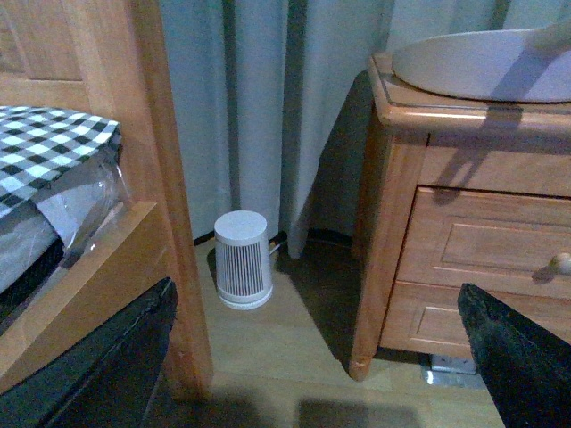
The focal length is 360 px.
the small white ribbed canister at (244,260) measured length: 9.0 inches.
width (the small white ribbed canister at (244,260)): 4.8 inches.
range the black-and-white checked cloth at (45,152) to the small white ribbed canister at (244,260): 20.6 inches.
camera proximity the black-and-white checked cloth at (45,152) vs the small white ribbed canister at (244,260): The black-and-white checked cloth.
